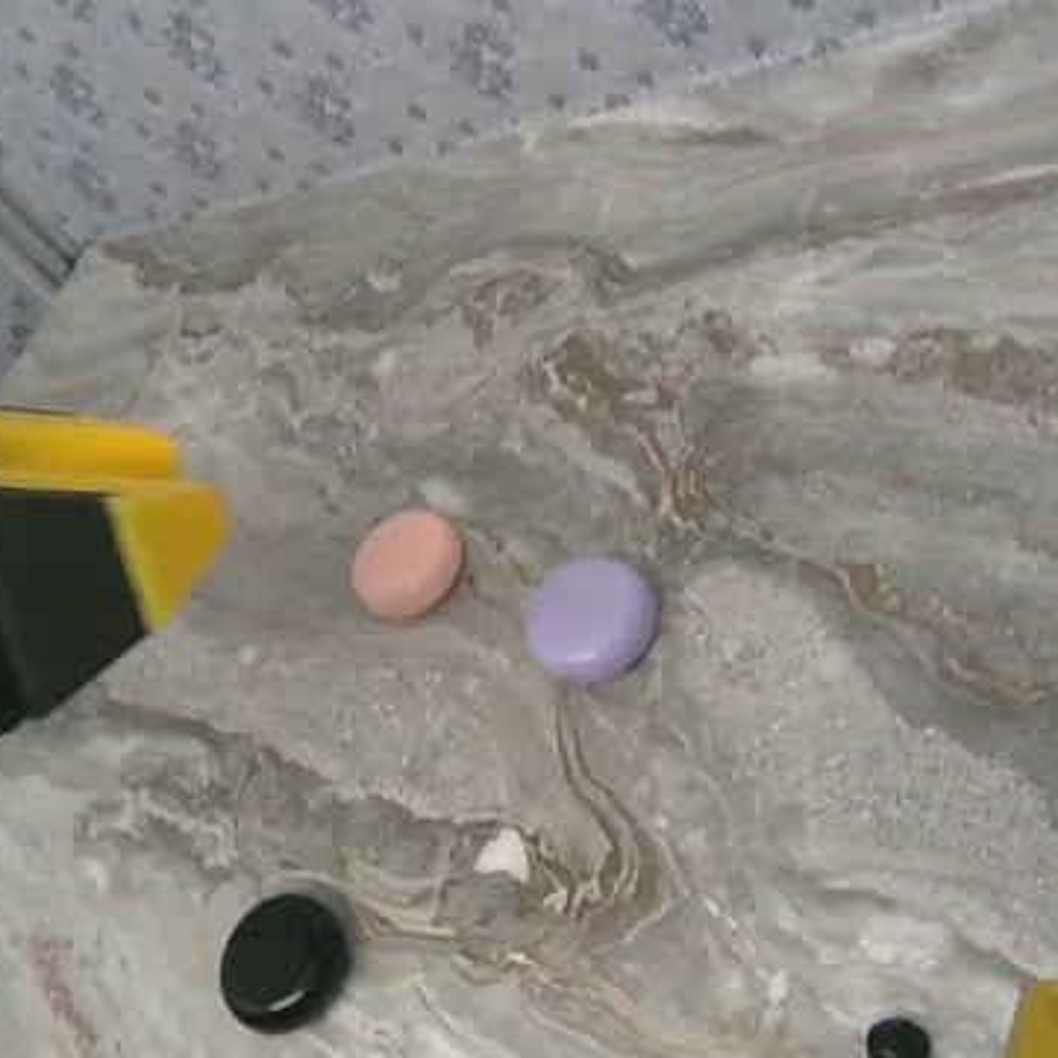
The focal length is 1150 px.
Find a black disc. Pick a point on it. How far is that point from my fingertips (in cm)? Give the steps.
Where the fingertips would meet: pixel (443, 1047), depth: about 9.3 cm
Black disc: pixel (286, 956), depth: about 40.1 cm
Forward = object depth - fingertip depth = 40.1 - 9.3 = 30.8 cm
Right of the fingertips: about -5.1 cm
Down from the fingertips: about 8.5 cm
Straight-line distance = sqrt(forward^2 + right^2 + down^2) = sqrt(30.8^2 + (-5.1)^2 + 8.5^2) = 32.4 cm
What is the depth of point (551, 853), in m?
0.391
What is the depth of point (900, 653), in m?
0.363
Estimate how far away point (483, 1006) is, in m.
0.374
